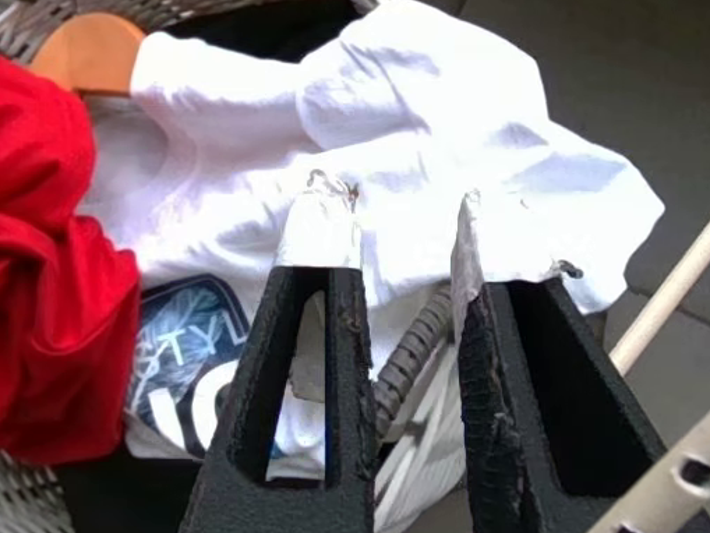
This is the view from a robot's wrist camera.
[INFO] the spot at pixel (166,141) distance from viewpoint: 0.455 m
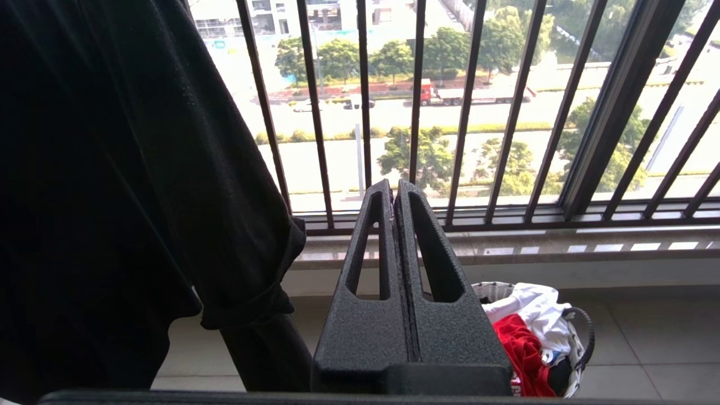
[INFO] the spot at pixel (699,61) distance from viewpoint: 0.854 m
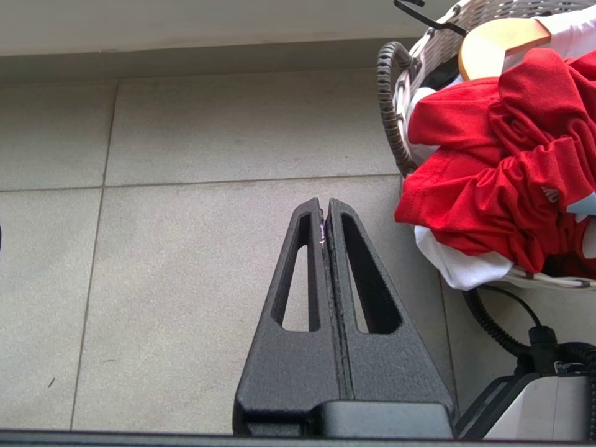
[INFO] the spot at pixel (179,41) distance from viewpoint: 0.724 m
